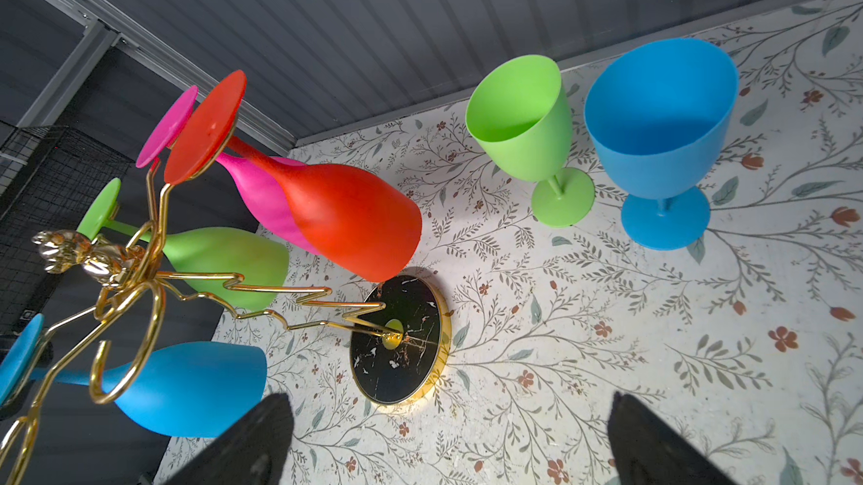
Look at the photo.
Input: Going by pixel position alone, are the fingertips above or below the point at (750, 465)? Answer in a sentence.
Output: In the image, the fingertips are above the point at (750, 465).
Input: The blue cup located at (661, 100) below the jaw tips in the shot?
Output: No.
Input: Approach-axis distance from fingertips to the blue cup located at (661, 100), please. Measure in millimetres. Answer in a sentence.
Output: Along the gripper's pointing direction, the blue cup located at (661, 100) lies ahead of the fingertips by 194 millimetres.
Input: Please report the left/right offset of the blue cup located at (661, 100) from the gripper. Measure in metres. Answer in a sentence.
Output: For the fingers to line up with the blue cup located at (661, 100), the hand should shift 0.160 metres right.
